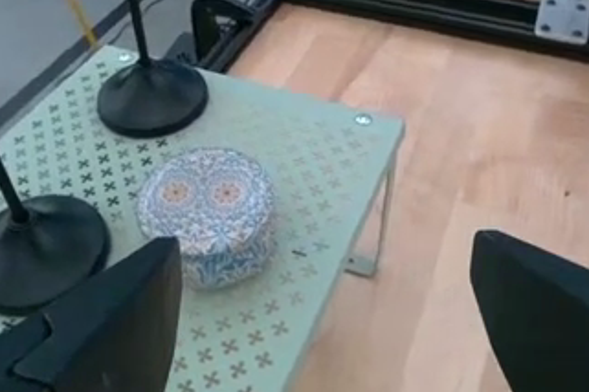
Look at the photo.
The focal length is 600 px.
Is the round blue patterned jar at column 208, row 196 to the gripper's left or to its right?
Left
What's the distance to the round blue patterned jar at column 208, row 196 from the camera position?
26.8 centimeters
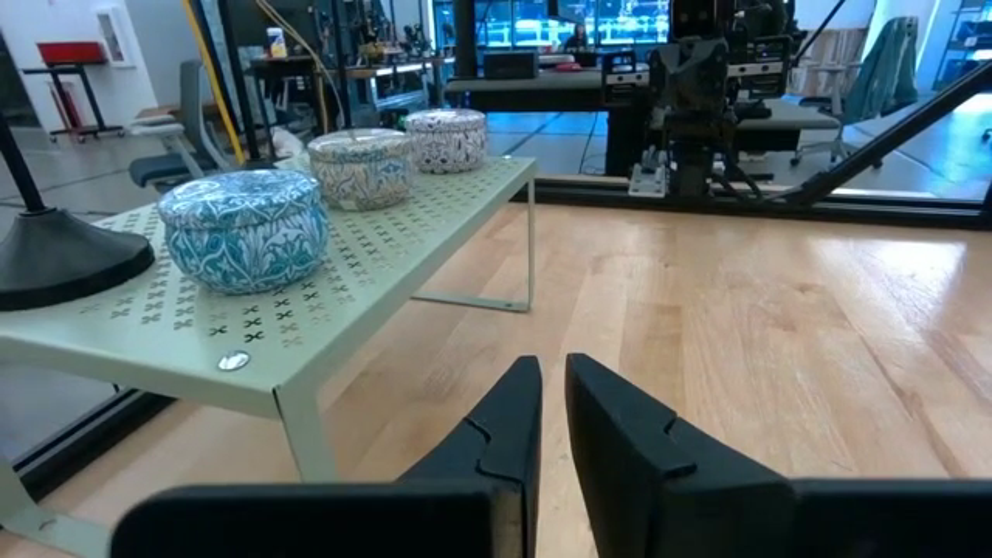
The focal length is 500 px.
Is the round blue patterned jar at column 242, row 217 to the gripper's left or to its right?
Left
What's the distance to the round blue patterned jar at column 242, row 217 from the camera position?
18.2 centimeters
